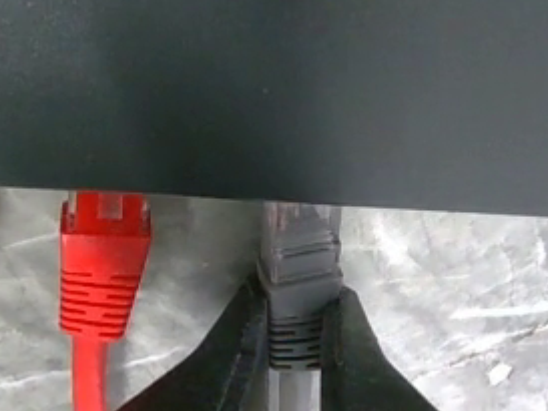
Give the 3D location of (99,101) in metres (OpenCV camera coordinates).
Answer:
(-0.021, -0.013, 0.098)

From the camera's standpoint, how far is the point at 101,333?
0.443 ft

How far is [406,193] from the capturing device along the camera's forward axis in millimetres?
113

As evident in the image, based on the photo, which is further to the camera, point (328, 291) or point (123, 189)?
point (328, 291)

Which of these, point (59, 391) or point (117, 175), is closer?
point (117, 175)

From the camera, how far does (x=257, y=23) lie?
95mm

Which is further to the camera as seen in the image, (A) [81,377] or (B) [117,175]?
(A) [81,377]

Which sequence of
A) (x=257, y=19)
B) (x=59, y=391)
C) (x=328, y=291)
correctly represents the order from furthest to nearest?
(x=59, y=391) → (x=328, y=291) → (x=257, y=19)

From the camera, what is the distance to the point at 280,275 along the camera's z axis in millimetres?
133

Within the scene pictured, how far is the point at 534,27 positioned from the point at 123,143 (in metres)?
0.055

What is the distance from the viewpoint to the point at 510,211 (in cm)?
11.8

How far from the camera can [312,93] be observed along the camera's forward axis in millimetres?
101

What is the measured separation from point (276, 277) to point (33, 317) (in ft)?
0.150

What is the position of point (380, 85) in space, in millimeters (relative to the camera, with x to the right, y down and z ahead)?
(14, -16, 102)

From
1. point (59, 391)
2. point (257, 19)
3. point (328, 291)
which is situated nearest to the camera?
point (257, 19)

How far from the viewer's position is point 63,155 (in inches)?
4.01

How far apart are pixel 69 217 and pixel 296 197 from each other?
0.125 ft

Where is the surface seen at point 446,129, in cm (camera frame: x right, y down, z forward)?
(2.4, -1.0, 10.7)

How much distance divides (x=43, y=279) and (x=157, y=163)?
0.048 m

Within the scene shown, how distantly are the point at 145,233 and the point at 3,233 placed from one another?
0.084 ft

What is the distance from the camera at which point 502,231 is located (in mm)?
154

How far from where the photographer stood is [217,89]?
0.325 ft
